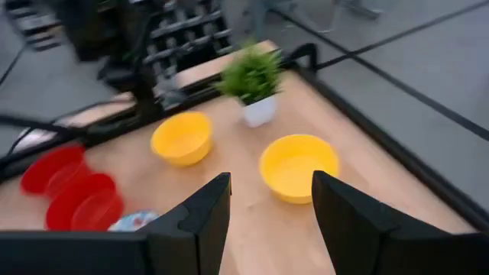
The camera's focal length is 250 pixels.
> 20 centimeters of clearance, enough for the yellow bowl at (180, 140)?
yes
